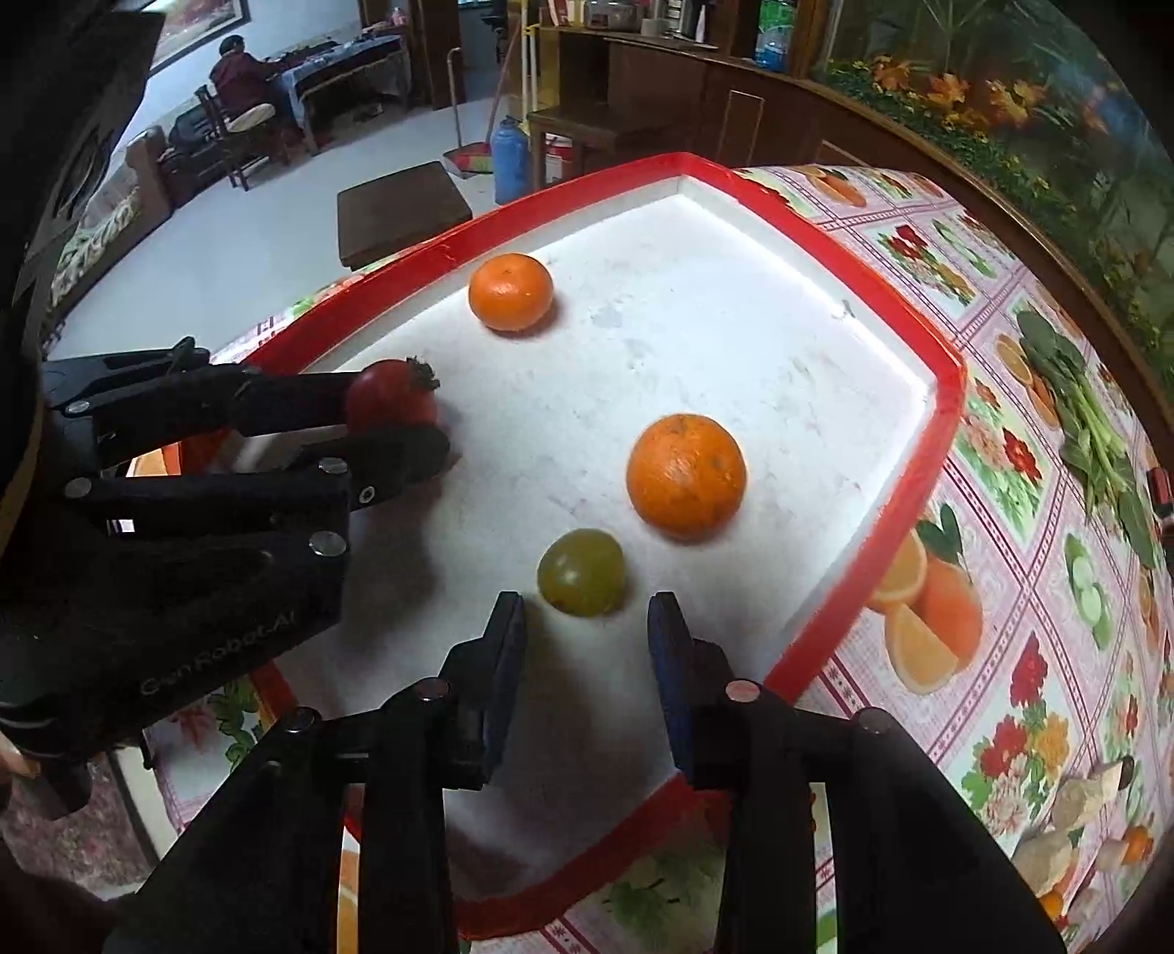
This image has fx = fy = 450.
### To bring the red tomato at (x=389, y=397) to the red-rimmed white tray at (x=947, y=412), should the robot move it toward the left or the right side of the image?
right

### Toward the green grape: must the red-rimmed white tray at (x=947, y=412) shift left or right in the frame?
left

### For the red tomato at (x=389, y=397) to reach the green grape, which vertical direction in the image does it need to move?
down

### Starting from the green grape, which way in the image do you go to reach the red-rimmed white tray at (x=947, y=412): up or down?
up

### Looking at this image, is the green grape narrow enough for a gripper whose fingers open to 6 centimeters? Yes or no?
yes

